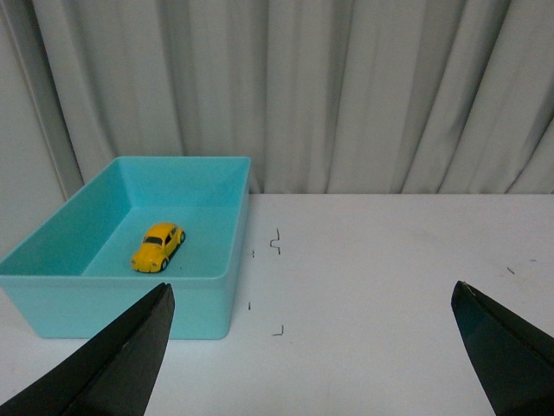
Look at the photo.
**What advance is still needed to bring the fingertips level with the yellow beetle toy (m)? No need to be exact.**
0.31

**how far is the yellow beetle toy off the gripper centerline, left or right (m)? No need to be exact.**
0.17 to the left

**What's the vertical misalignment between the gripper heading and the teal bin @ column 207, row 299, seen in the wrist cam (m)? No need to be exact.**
0.18 down

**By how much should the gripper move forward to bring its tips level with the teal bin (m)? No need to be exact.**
0.18

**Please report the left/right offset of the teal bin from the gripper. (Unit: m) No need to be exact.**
0.08 to the left

